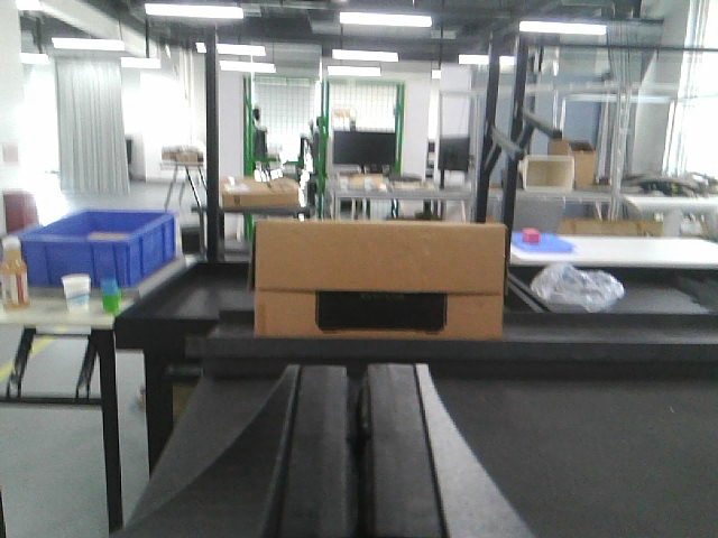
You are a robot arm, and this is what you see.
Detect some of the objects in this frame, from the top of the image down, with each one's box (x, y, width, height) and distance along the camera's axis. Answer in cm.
blue plastic crate: [19, 210, 157, 77], 149.0 cm
brown cardboard box: [255, 220, 251, 120], 99.6 cm
red object: [522, 228, 19, 16], 235.6 cm
clear plastic bag: [531, 263, 94, 50], 175.8 cm
white paper cup: [62, 273, 29, 37], 140.8 cm

